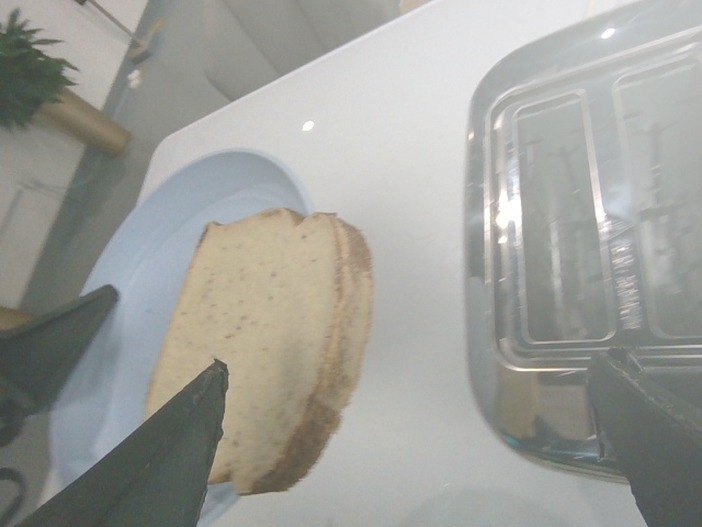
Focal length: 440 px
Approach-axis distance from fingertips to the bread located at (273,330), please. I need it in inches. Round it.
Approximately 2 inches.
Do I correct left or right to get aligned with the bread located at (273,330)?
Left.
